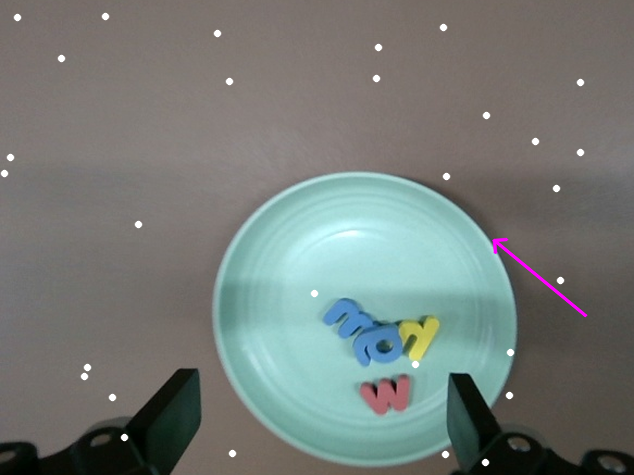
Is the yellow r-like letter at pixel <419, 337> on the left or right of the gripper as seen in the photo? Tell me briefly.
Confirmed: right.
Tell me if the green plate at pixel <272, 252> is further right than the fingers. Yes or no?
No
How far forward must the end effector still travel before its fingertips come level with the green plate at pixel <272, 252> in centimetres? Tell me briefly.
13.6 centimetres.
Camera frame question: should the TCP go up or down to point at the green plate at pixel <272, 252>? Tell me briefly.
That's a move up.
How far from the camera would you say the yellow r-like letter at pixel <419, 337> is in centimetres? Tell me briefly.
Roughly 28.8 centimetres from the viewpoint.
